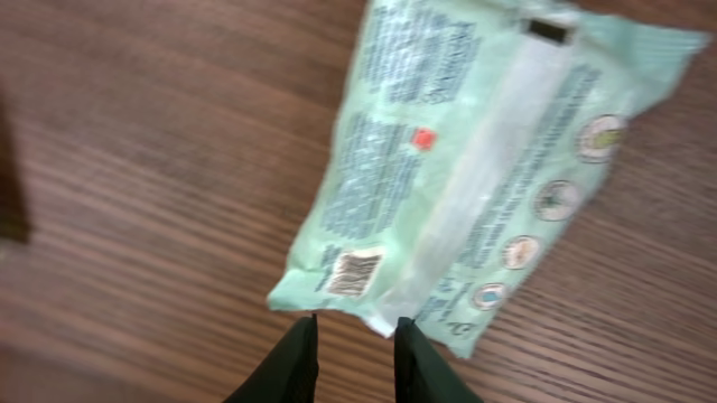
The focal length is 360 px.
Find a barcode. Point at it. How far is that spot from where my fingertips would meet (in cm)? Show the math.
Where the fingertips would meet: pixel (354, 333), depth: about 9.5 cm
Barcode: pixel (356, 263), depth: about 13.0 cm
Ahead = object depth - fingertip depth = 13.0 - 9.5 = 3.5 cm
Right of the fingertips: about 0.1 cm
Down from the fingertips: about -1.2 cm
Distance = sqrt(ahead^2 + right^2 + down^2) = sqrt(3.5^2 + 0.1^2 + (-1.2)^2) = 3.7 cm
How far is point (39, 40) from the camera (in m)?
0.126
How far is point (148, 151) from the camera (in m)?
0.139
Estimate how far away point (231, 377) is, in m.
0.186
